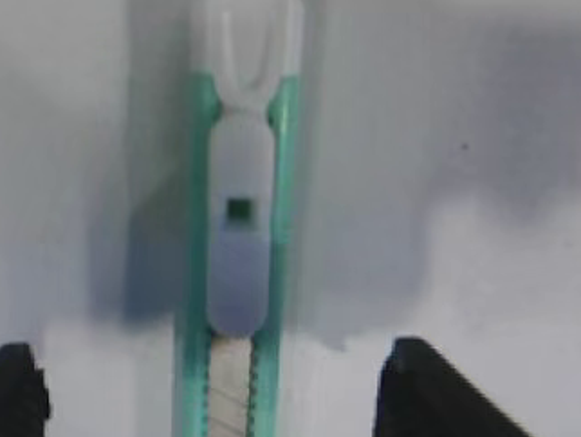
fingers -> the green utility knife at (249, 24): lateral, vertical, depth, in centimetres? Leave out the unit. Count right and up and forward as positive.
0.6, 4.3, 1.6
